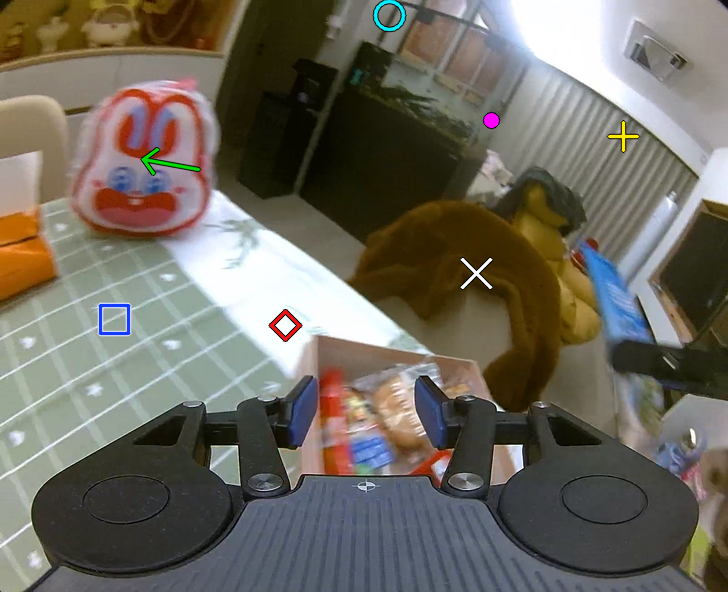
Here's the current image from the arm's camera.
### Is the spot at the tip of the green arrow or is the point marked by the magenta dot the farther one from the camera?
The point marked by the magenta dot.

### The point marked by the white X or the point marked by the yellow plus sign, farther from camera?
The point marked by the yellow plus sign.

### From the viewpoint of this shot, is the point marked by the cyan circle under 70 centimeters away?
No.

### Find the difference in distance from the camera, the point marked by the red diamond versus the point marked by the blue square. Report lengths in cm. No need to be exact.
10 centimeters.

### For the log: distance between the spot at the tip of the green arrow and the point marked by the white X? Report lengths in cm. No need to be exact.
63 centimeters.

